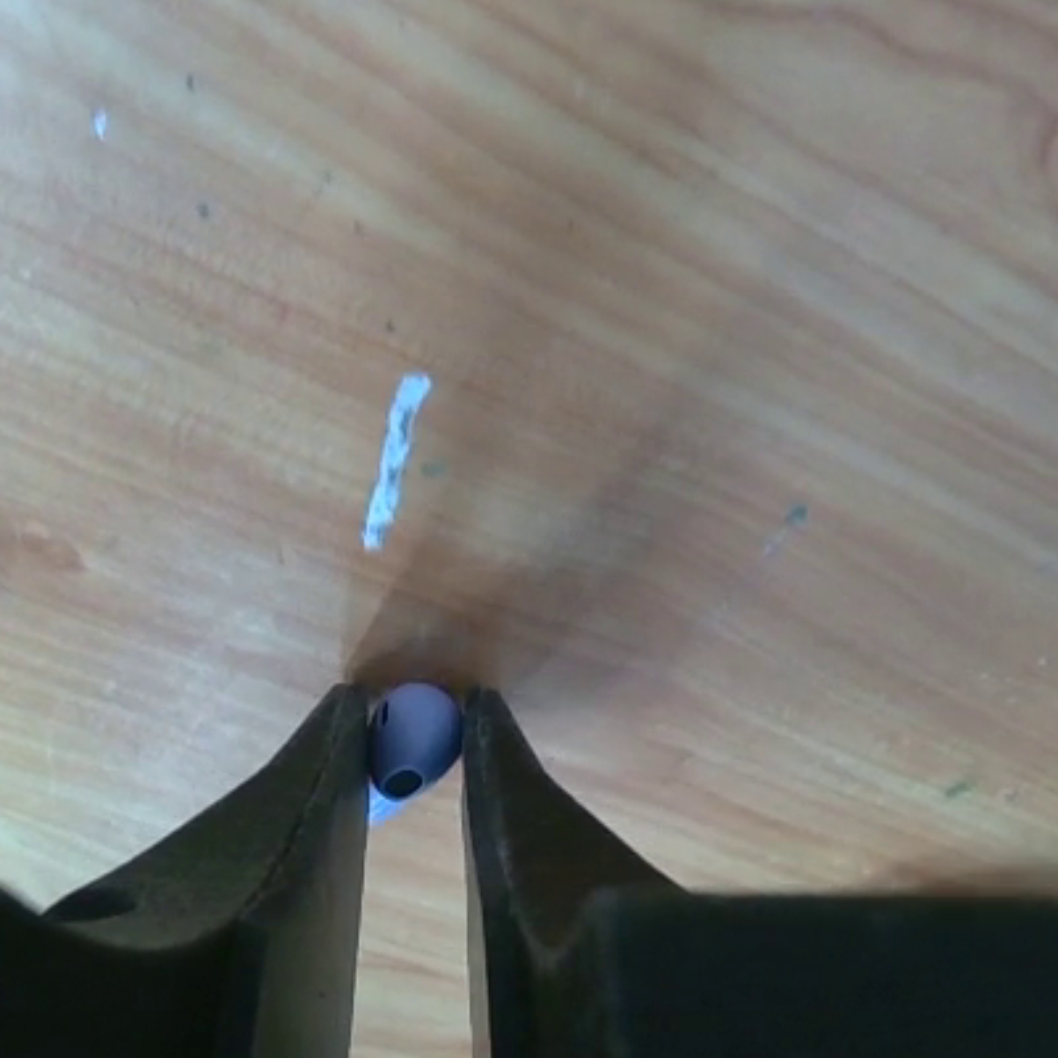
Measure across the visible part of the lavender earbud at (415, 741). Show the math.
Actual size ≈ 1.6 cm
Edges: (415, 684), (415, 795)
Apparent size = 795 − 684 = 111 px
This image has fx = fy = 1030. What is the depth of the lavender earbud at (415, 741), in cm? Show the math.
Distance = focal length × actual size / apparent size = 1030 × 1.6 / 111 = 14.8 cm
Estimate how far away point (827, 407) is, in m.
0.12
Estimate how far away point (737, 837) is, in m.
0.17
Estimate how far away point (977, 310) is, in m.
0.11
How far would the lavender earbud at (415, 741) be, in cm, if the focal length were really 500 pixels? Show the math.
Distance = focal length × actual size / apparent size = 500 × 1.6 / 111 = 7.2 cm
